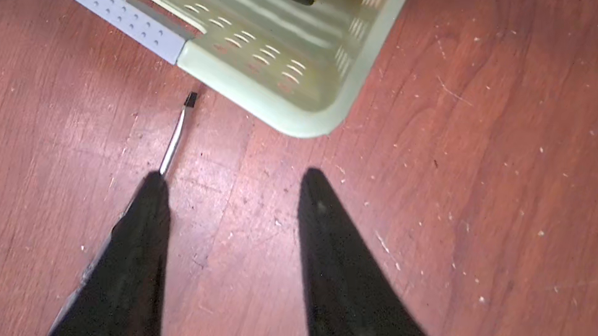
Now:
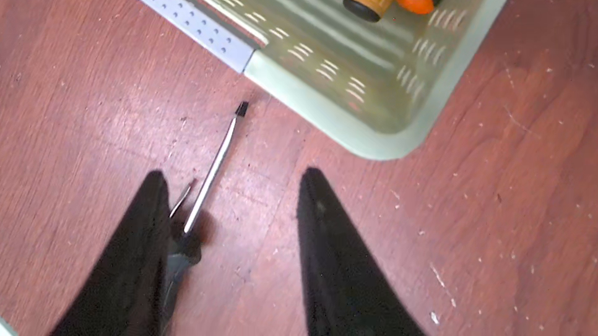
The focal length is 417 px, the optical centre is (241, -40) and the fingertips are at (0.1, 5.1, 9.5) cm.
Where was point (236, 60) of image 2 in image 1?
[169, 52]
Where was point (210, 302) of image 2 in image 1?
[172, 291]
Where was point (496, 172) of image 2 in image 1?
[432, 139]
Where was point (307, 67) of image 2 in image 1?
[243, 53]
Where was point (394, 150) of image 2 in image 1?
[321, 127]
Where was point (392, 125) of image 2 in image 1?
[317, 102]
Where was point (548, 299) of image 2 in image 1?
[482, 253]
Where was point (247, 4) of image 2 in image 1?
out of view
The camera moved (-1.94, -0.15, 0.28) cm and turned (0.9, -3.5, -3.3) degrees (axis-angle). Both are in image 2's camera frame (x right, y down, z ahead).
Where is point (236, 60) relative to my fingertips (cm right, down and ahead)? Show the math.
In image 1: (169, 52)
Lens distortion: small
Without the rotation = (169, 52) rotated by (-0.9, 3.5, 3.3) degrees = (189, 54)
Shift in x = 189 - 236 = -47 px
Pixels from centre = 189 - 241 = -52 px
Depth = (focal length · move right - pixels from centre · move ahead) / shift = (417 · (-1.94) - (-52) · 0.28) / (-47) = (-808.98 - (-14.56)) / (-47) = -794.42 / (-47) = 16.9 cm
Right of the camera ≈ -0.2 cm
Down from the camera ≈ 3.8 cm
From the fingertips = (right, down, depth) - fingertips = (-0.2, 3.8, 16.9) - (0.1, 5.1, 9.5) = (-0.3, -1.3, 7.4) cm
Between the fingers? no
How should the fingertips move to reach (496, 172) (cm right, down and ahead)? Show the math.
In image 1: (432, 139)
Lens distortion: small
Without the rotation = (432, 139) rotated by (-0.9, 3.5, 3.3) degrees = (454, 164)
Shift in x = 454 - 496 = -42 px
Pixels from centre = 454 - 241 = 213 px
Depth = (focal length · move right - pixels from centre · move ahead) / shift = (417 · (-1.94) - 213 · 0.28) / (-42) = (-808.98 - 59.64) / (-42) = -868.62 / (-42) = 20.7 cm
Right of the camera ≈ 12.7 cm
Down from the camera ≈ 9.8 cm
From the fingertips = (right, down, depth) - fingertips = (12.7, 9.8, 20.7) - (0.1, 5.1, 9.5) = (12.6, 4.7, 11.2) cm
Between the fingers? no
